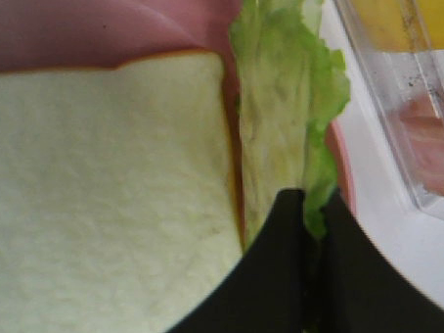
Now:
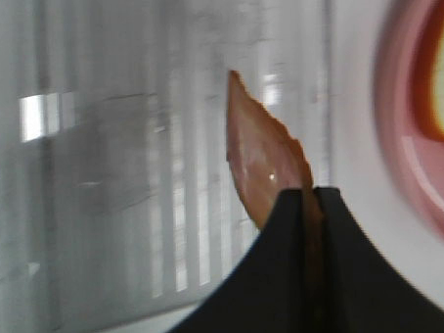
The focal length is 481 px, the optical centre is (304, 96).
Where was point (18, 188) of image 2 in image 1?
out of view
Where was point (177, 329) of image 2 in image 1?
on the gripper
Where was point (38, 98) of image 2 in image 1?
out of view
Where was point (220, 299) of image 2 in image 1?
on the gripper
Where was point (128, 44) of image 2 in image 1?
out of view
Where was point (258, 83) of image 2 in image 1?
out of view
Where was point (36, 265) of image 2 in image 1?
out of view
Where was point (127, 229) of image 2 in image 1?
out of view
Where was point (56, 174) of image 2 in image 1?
out of view
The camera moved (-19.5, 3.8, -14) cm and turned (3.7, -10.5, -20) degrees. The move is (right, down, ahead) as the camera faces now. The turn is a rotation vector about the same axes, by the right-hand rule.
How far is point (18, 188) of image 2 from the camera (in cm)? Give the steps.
Match in image 1: out of view, so can't triangulate
Estimated depth ≈ 20.9 cm
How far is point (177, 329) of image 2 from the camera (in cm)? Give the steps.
Match in image 1: it moves with the camera, so can't triangulate
Estimated depth ≈ 6.5 cm
